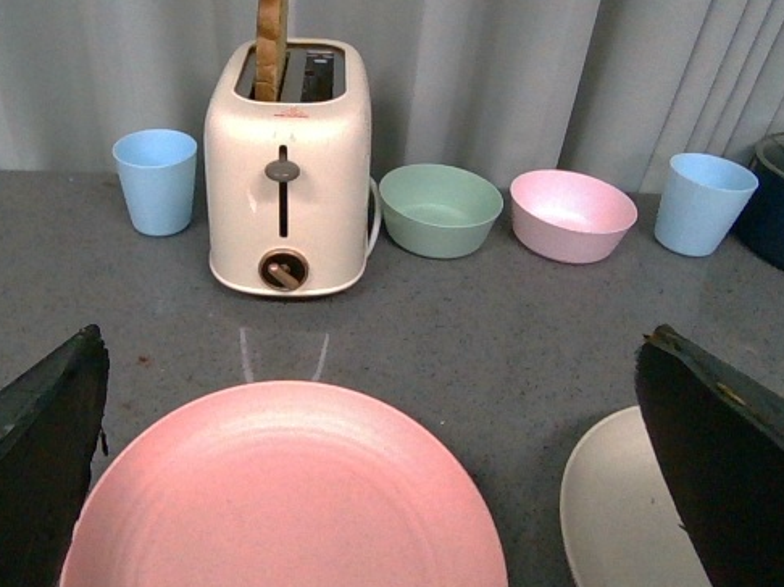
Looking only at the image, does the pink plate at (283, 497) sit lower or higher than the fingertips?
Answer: lower
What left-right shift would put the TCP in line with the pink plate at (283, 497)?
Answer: 1.0 in to the left
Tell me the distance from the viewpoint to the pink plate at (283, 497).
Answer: ~15.4 in
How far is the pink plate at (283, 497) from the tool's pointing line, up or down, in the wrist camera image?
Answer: 10.8 in down
